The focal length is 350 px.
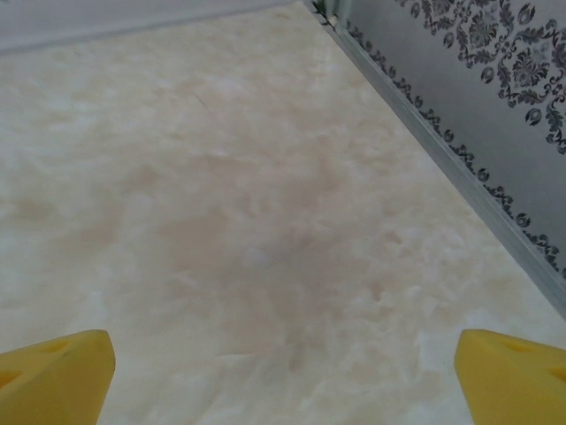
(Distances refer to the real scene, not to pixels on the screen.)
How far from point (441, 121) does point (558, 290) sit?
204mm

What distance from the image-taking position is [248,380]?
8.44 inches

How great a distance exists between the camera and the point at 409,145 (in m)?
0.33

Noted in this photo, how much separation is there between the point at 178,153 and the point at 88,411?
0.25 meters

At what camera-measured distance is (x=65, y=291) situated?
0.783 feet

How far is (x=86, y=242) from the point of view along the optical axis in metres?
0.26

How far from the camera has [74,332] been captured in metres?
0.23

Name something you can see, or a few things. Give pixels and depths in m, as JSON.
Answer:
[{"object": "patterned side wall", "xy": [495, 106], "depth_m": 0.320}]

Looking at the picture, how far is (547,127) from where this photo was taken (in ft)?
0.93

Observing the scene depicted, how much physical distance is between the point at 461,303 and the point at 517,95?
0.19m

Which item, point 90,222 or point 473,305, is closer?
point 473,305

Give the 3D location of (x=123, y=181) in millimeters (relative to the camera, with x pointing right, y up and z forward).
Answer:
(-134, 29, 291)

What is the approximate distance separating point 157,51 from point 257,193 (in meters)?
0.23

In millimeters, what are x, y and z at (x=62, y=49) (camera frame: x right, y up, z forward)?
(-245, 186, 382)

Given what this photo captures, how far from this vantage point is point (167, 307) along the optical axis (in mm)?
236

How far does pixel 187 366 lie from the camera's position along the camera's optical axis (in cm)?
21.7

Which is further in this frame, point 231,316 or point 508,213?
point 508,213

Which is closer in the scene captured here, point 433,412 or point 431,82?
point 433,412
